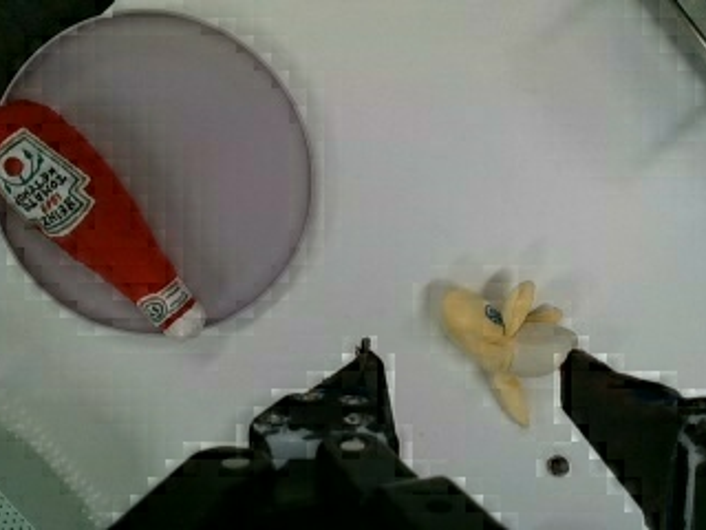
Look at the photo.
Input: Estimate the camera's range to the banana near (499, 332). Answer in centimeters. Leave out the unit.
Output: 52.6
Input: Between the surface at (517, 372) and the surface at (239, 464), what's closest to the camera?
Output: surface at (239, 464)
Input: Give me the depth of the surface at (329, 467). Answer in centimeters. Leave out the unit.
Output: 10.4
Input: Estimate the distance from the camera to the surface at (226, 241). Answer in centimeters. Leave out the unit.
Output: 51.9
Input: Find the distance between the surface at (497, 433) and the camera. Answer in centimeters. Leave out the unit.
Output: 54.2
